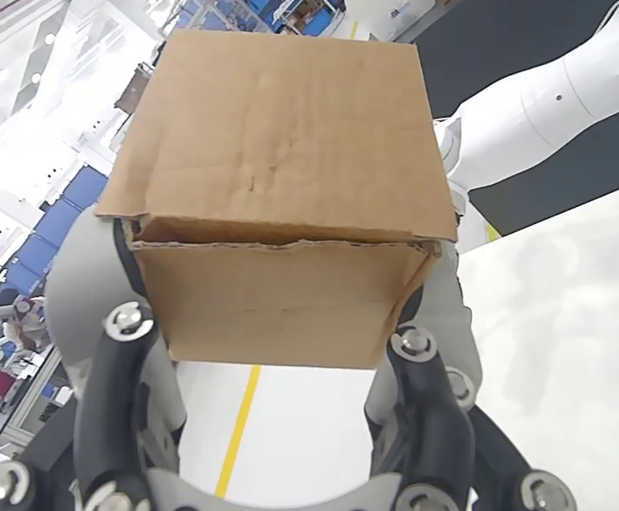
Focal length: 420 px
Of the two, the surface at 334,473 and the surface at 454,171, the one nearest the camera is the surface at 454,171.
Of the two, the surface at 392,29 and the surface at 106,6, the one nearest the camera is the surface at 392,29.
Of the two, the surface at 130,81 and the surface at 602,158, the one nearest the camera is the surface at 602,158.
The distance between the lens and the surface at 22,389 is 2.66 m.
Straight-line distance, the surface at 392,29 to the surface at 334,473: 1.57 m.
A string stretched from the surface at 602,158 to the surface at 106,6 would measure 9.67 m.
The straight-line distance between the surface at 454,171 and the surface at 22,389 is 3.19 m.
